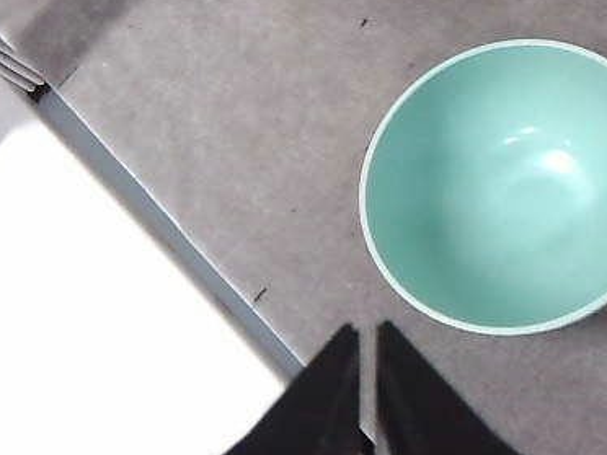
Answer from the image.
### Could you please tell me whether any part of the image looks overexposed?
Yes, the white area at the lower left looks washed out.

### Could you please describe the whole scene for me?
A round, empty teal bowl with a pale rim sits on a mottled grey-brown surface at the right, partly cut off by the edge of the photo. A bright white area with a grey border runs diagonally across the lower left. Dark gripper fingers reach in from the bottom edge.

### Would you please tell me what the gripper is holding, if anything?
The gripper does not appear to be holding anything.

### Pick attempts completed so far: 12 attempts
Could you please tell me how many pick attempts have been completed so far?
12 attempts

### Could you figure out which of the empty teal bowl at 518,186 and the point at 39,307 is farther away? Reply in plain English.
Looks like the point at 39,307.

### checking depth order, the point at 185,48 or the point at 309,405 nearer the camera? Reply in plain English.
I'd say the point at 309,405.

